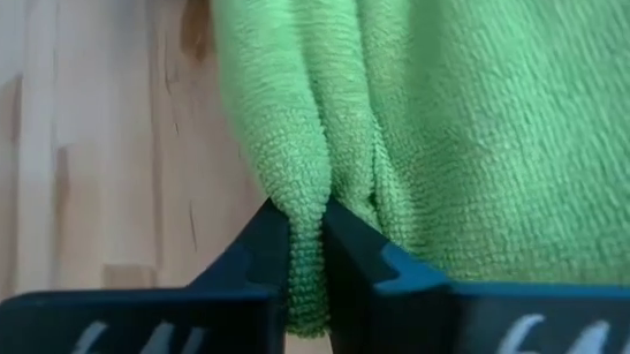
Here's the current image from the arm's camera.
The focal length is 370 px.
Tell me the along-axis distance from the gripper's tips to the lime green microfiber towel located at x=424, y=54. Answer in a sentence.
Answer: The axial distance from the jaws to the lime green microfiber towel located at x=424, y=54 is 15 mm.
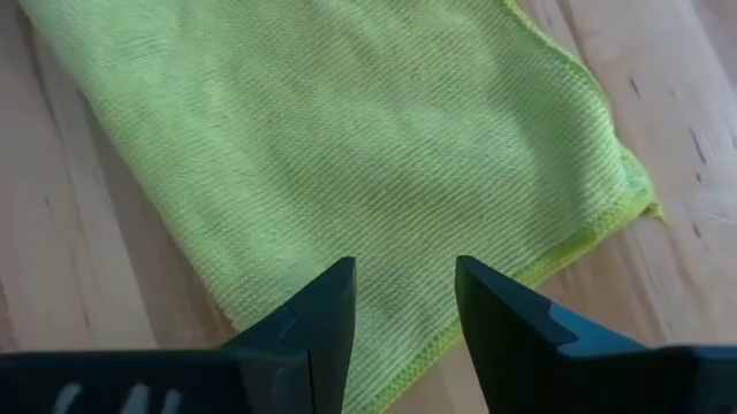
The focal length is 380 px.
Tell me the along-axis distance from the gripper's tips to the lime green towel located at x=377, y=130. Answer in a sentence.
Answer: The axial distance from the jaws to the lime green towel located at x=377, y=130 is 35 mm.
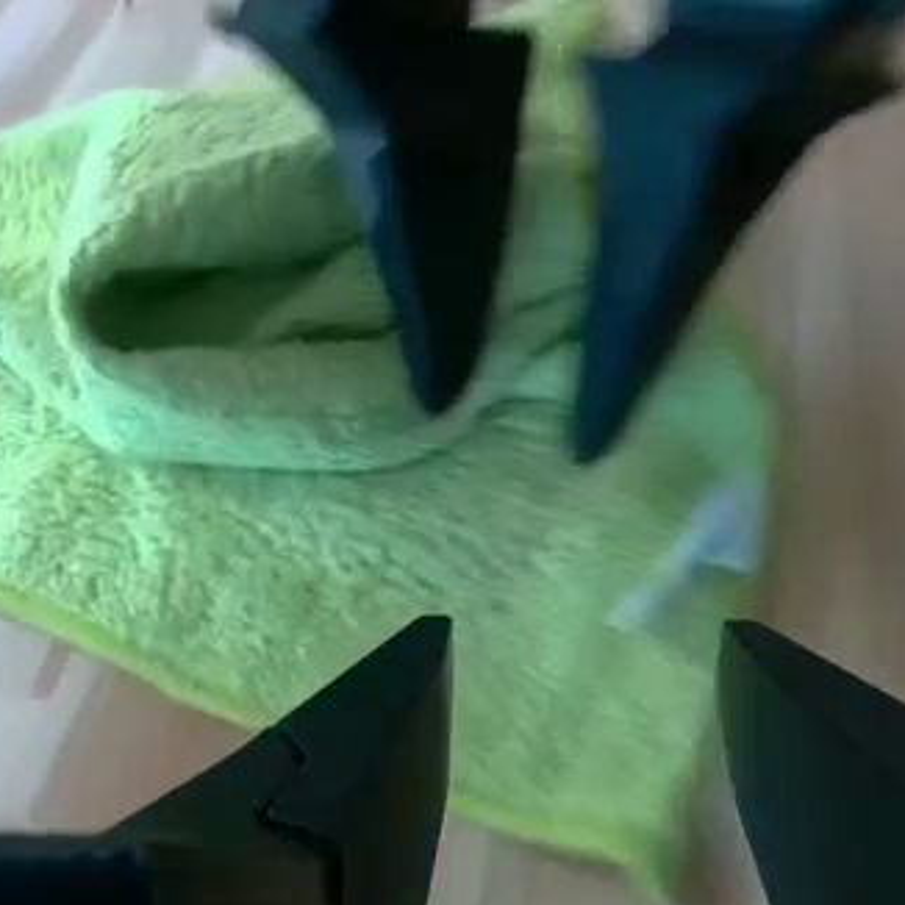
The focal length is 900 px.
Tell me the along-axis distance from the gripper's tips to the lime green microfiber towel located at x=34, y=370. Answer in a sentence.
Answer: The axial distance from the jaws to the lime green microfiber towel located at x=34, y=370 is 100 mm.
